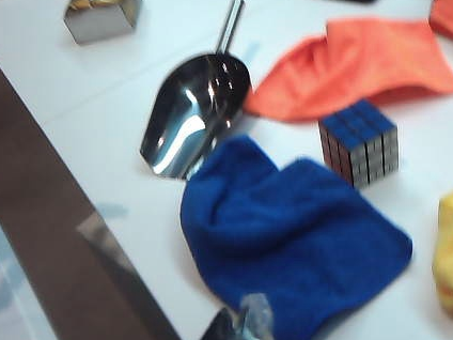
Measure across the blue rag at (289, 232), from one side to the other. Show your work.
Physical span ≈ 15.2 cm
Edge pixels: (227, 304), (339, 176)
Span in pixels = √((339 − 227)² + (304 − 176)²) = 170 px
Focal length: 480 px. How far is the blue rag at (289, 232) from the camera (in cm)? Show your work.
Distance = focal length × physical span / span in pixels = 480 × 15.2 / 170 = 42.9 cm
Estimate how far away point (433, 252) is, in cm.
42.5
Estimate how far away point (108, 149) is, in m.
0.610
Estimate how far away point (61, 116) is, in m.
0.683
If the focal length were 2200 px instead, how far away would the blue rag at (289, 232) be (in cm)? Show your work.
Distance = focal length × physical span / span in pixels = 2200 × 15.2 / 170 = 196.7 cm
